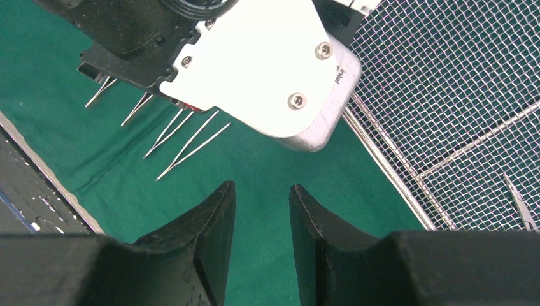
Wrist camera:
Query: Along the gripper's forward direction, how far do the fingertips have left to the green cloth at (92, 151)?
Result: 0.109 meters
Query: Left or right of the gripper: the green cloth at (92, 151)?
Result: Left
